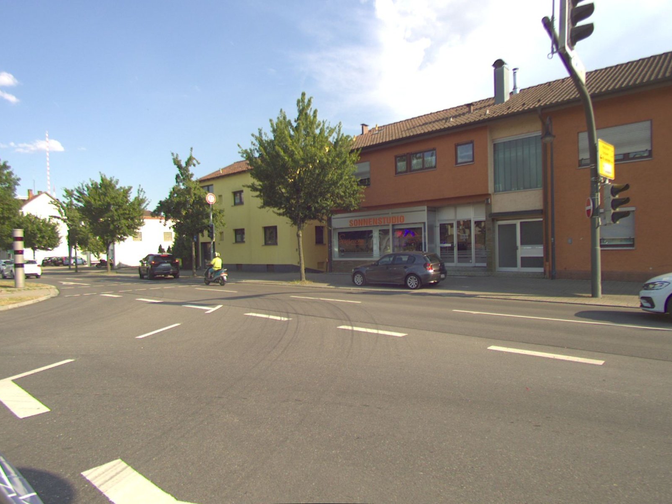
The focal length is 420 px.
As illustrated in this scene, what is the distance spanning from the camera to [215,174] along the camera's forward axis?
35290mm

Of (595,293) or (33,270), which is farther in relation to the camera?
(33,270)

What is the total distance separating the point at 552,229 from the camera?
56.7 feet

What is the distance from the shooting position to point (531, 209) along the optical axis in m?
17.9

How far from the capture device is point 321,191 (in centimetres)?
1955

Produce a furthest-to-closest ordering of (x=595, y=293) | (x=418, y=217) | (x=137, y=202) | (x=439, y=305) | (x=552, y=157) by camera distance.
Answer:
(x=137, y=202)
(x=418, y=217)
(x=552, y=157)
(x=595, y=293)
(x=439, y=305)

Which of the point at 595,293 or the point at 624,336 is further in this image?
the point at 595,293

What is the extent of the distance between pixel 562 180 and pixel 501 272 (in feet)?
14.8

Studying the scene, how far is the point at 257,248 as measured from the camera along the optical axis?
96.1 feet

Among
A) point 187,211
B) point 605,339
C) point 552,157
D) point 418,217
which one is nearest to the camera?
point 605,339

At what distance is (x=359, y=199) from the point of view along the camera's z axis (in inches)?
783

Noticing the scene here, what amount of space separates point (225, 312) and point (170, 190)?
17894 mm

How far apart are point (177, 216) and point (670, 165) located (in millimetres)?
25156

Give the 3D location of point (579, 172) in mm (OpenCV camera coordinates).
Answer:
(9540, -3010, 16637)

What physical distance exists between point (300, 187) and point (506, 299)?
10.3 meters

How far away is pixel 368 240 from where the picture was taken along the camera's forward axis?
78.7 ft

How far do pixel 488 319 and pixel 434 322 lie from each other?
57.1 inches

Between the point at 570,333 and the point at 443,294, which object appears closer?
the point at 570,333

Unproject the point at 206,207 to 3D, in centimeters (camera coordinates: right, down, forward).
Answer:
(-848, -281, 2712)

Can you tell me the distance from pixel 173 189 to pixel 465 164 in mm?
17801

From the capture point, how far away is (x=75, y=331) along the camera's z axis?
869 cm

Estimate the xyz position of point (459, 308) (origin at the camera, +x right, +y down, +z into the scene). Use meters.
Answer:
(3.38, 1.51, 11.59)

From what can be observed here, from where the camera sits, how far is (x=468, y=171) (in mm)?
19271
